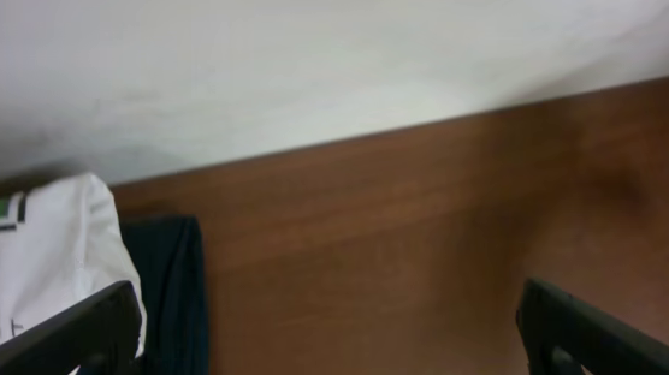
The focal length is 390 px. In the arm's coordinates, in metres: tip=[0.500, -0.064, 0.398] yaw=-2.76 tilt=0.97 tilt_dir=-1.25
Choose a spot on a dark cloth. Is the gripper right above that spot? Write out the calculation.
Dark cloth: at (164, 238)
Going straight down, the gripper lands at: (299, 364)
Gap right in the picture ≈ -0.163 m
Gap up in the picture ≈ 0.126 m
Picture right, in the arm's axes = (cos(yaw), sin(yaw)) = (cos(-2.76), sin(-2.76)) = (-0.928, -0.372)
Picture up, in the arm's axes = (-sin(yaw), cos(yaw)) = (0.372, -0.928)
Move = gap right × picture right + gap up × picture up = -0.163 × (-0.928, -0.372) + 0.126 × (0.372, -0.928) = (0.198, -0.056) m
New position = tip + move = (0.500, -0.064) + (0.198, -0.056) = (0.698, -0.120) m
Length of the move = √(0.198² + (-0.056)²) = 0.206 m
Lined up (within 0.02 m)? 0.206 ≥ 0.02, so no
